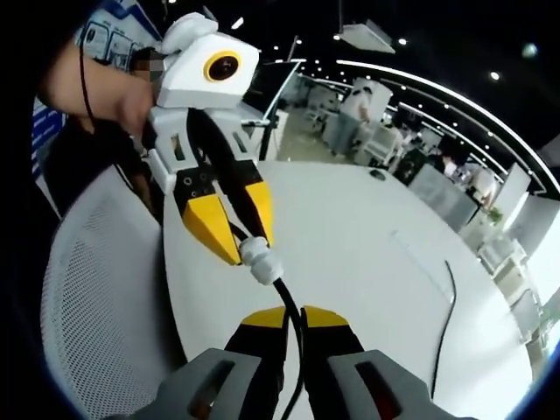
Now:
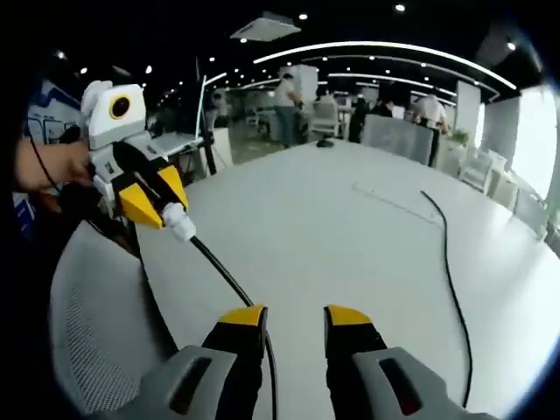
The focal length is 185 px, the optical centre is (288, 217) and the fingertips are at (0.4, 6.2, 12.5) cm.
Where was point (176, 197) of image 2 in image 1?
[261, 229]
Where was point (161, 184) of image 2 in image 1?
[247, 207]
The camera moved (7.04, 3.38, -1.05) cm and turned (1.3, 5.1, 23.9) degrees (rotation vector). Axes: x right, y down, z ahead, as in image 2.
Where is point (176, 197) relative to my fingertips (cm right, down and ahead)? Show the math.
In image 1: (261, 229)
Lens distortion: too large to triangulate
Depth by eye ~ 14.0 cm
Right of the camera ~ -9.8 cm
Down from the camera ~ -1.8 cm
Offset = (right, down, depth) - fingertips = (-9.8, -1.8, 14.0) - (0.4, 6.2, 12.5) = (-10.2, -8.0, 1.5) cm
Is that point where the fingertips would close? no
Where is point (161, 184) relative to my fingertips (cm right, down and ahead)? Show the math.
In image 1: (247, 207)
Lens distortion: too large to triangulate
Depth by eye ~ 14.0 cm
Right of the camera ~ -11.7 cm
Down from the camera ~ -3.1 cm
Offset = (right, down, depth) - fingertips = (-11.7, -3.1, 14.0) - (0.4, 6.2, 12.5) = (-12.1, -9.3, 1.5) cm
Is that point where the fingertips would close? no
